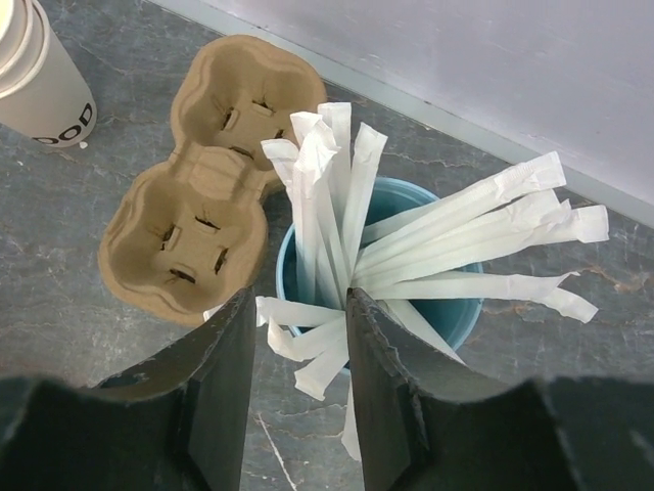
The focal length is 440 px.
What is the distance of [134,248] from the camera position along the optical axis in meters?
0.312

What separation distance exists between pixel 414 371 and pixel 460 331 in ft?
0.520

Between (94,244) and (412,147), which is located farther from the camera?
(412,147)

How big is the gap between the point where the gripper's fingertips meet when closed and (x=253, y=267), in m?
0.161

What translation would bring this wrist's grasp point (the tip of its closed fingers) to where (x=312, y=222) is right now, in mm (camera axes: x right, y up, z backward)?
(2, 28, -57)

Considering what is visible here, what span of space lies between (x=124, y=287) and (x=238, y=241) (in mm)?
86

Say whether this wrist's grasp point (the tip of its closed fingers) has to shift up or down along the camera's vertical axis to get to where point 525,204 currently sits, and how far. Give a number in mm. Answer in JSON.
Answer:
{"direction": "up", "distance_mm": 35}

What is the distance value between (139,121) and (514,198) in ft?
1.069

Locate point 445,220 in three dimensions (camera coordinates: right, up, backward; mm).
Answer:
(57, 12, -217)

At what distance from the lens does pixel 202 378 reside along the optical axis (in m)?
0.073

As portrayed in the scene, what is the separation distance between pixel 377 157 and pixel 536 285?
8.8 centimetres

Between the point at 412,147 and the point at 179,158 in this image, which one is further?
the point at 412,147

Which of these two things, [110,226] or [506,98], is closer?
[110,226]

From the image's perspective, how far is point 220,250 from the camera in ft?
1.120

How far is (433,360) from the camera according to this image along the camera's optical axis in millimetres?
87

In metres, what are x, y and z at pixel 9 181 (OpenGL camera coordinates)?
(-0.274, 0.055, -0.365)

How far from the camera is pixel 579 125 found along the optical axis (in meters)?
0.378

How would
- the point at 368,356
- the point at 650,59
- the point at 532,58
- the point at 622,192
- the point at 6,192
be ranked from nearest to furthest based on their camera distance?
the point at 368,356 < the point at 650,59 < the point at 532,58 < the point at 6,192 < the point at 622,192

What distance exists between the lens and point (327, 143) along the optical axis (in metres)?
0.173

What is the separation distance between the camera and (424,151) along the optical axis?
1.344ft

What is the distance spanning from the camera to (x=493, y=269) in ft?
1.302

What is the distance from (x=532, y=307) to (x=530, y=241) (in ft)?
0.751

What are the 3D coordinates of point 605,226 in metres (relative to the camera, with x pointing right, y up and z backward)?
(0.111, 0.008, -0.182)

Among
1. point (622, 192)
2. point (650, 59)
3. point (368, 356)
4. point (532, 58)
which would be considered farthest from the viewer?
point (622, 192)

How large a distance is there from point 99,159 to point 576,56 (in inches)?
15.07

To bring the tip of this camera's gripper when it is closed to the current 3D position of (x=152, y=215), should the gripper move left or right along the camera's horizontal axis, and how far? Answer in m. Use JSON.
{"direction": "left", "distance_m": 0.118}

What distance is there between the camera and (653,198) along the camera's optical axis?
1.382 ft
